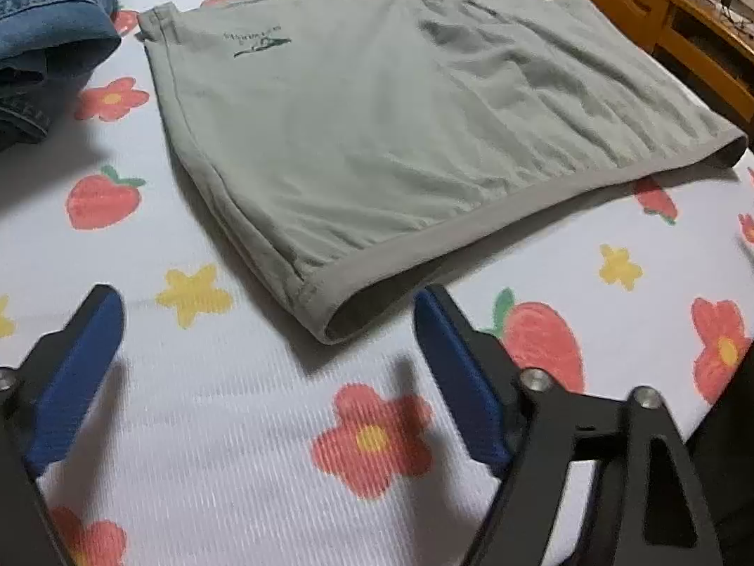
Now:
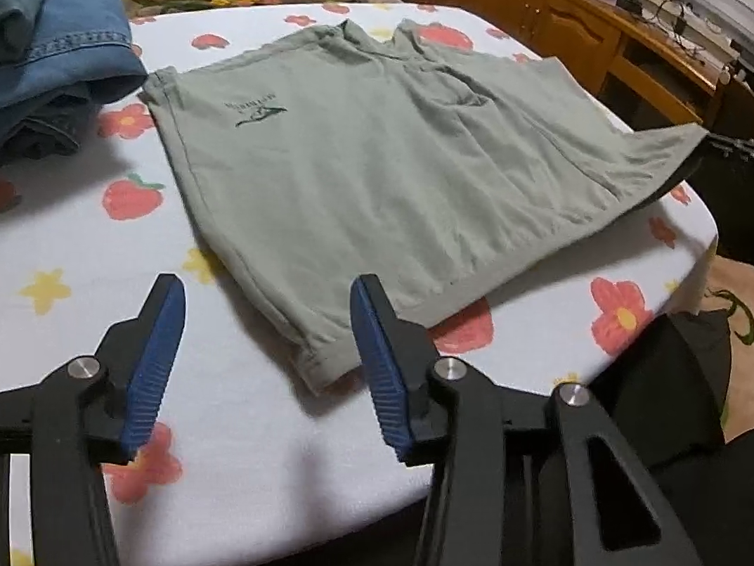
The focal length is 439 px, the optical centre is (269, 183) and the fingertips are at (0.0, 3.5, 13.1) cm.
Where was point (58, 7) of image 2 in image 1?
out of view
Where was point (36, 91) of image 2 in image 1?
out of view
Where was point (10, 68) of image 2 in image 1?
out of view
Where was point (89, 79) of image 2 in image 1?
[39, 47]
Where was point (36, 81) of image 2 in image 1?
out of view
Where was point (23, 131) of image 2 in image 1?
out of view
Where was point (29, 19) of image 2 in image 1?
out of view
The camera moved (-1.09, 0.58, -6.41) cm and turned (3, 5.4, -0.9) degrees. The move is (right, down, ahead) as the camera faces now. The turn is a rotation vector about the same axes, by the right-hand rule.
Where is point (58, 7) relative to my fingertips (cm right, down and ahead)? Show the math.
In image 1: out of view, so can't triangulate
Estimated depth ≈ 21.4 cm
Right of the camera ≈ -11.9 cm
Down from the camera ≈ -10.0 cm
From the fingertips = (right, down, depth) - fingertips = (-11.9, -10.0, 21.4) - (0.0, 3.5, 13.1) = (-11.9, -13.5, 8.3) cm
If I closed now, would that point be between the fingertips? no
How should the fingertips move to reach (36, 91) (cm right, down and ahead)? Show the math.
In image 1: out of view, so can't triangulate
Estimated depth ≈ 19.0 cm
Right of the camera ≈ -11.4 cm
Down from the camera ≈ -4.5 cm
From the fingertips = (right, down, depth) - fingertips = (-11.4, -4.5, 19.0) - (0.0, 3.5, 13.1) = (-11.4, -8.0, 5.9) cm
If I closed now, would that point be between the fingertips? no
